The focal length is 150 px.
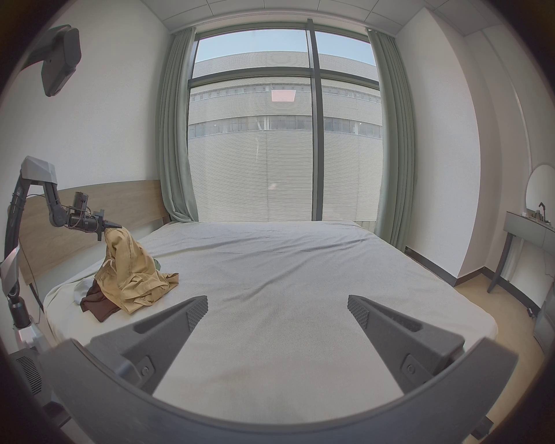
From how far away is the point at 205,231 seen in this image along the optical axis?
116.9 centimetres

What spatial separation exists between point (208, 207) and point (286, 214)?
87.1cm

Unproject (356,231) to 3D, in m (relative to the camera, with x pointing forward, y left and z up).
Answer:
(1.145, -0.653, -0.077)

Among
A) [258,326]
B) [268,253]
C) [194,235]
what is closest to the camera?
[258,326]

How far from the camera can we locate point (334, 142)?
1339 mm

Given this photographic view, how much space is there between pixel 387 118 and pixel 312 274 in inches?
66.94

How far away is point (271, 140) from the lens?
1.43m

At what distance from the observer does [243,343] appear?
0.32 meters

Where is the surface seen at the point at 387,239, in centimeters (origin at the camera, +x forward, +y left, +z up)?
(141.8, -121.6, -18.9)

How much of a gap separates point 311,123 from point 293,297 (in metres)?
1.61

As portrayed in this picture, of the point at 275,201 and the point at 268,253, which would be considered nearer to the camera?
the point at 268,253

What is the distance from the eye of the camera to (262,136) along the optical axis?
141.4cm

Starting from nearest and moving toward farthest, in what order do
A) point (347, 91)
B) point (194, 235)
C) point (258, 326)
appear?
point (258, 326) → point (194, 235) → point (347, 91)

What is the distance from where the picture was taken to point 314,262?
0.71m

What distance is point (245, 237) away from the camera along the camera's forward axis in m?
1.05

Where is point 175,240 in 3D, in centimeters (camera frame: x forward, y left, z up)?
(96.9, 75.3, -13.3)

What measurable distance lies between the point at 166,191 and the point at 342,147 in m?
1.84

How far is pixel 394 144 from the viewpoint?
1183 mm

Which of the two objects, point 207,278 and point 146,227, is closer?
point 207,278

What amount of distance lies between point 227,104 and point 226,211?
1.19 m

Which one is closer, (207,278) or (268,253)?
(207,278)

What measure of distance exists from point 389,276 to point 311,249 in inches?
17.02

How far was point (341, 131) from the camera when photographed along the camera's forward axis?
1.31 metres
